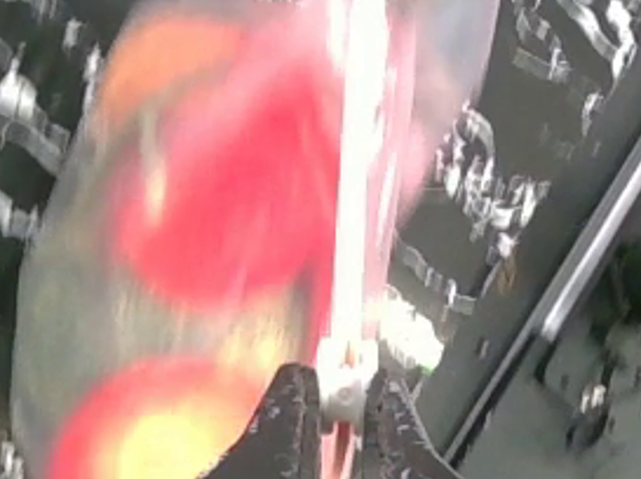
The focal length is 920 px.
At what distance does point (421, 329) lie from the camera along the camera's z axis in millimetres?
507

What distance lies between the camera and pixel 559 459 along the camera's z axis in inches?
20.34

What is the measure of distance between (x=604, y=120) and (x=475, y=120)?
10.5 cm

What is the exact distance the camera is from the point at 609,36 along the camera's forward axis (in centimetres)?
62.0

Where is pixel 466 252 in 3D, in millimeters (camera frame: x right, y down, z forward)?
(85, 8, 531)

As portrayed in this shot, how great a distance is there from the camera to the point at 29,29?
1.519 feet

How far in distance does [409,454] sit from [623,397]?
46.3 centimetres

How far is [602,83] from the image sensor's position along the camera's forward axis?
608 mm

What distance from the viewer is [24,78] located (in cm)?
45.6

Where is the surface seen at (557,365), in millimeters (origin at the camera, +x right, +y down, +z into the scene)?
(139, 73, 527)

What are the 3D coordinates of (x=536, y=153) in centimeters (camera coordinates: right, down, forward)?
(13.5, -5.4, 57.0)

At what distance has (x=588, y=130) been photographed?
0.594 meters

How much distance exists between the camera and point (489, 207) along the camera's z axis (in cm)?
54.6

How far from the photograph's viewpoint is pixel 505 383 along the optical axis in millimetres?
518
